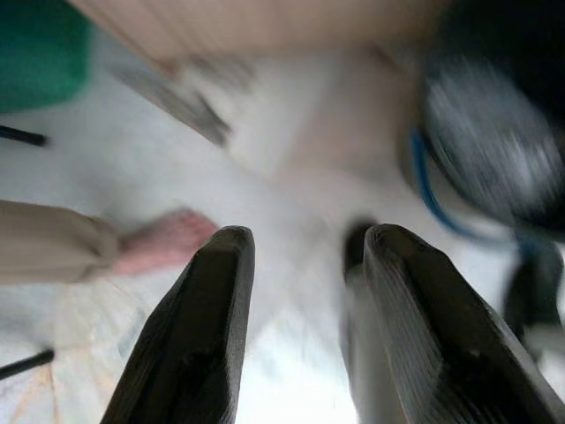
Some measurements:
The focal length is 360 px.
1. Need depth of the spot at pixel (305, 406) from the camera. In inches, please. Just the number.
23.4
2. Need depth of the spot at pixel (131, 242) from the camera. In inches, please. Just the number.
23.5
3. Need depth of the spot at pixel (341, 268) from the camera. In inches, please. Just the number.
23.3
